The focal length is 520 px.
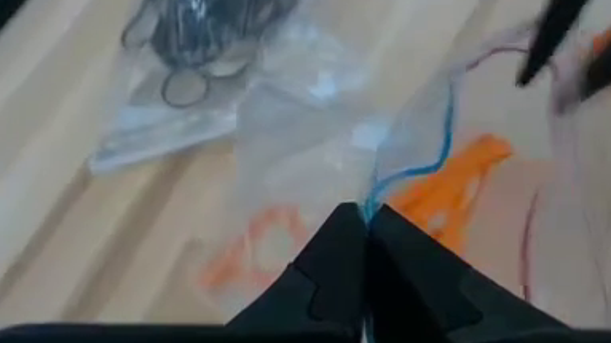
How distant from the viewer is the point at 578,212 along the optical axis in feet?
0.737

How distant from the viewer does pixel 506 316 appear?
0.062m

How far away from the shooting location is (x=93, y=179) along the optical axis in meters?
0.295

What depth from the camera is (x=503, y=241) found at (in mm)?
227

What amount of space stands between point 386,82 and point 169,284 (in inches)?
5.99

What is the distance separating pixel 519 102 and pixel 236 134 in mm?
147

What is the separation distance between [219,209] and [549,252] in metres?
0.156

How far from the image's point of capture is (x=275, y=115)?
0.911 ft

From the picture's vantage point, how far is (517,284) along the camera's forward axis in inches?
8.63

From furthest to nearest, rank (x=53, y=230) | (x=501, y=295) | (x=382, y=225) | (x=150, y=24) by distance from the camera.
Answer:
(x=150, y=24), (x=53, y=230), (x=382, y=225), (x=501, y=295)

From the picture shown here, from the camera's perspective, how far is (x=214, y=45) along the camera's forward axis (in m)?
0.303

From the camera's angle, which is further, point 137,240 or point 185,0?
point 185,0

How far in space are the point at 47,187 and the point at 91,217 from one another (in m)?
0.040

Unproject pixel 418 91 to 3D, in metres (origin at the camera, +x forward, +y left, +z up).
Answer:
(0.267, -0.059, 0.042)

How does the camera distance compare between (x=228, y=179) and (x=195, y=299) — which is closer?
(x=195, y=299)

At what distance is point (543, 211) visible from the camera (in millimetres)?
228

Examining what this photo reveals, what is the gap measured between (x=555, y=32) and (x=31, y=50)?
0.336 m

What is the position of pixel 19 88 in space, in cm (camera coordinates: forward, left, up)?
(34.0, 19.1, 5.6)

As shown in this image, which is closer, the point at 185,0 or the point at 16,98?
the point at 185,0

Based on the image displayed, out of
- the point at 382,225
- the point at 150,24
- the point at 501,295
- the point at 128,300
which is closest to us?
the point at 501,295

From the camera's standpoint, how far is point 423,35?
280 millimetres

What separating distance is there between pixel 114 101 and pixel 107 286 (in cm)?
11.3

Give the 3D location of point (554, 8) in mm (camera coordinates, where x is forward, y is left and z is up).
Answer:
(152, -75, 49)
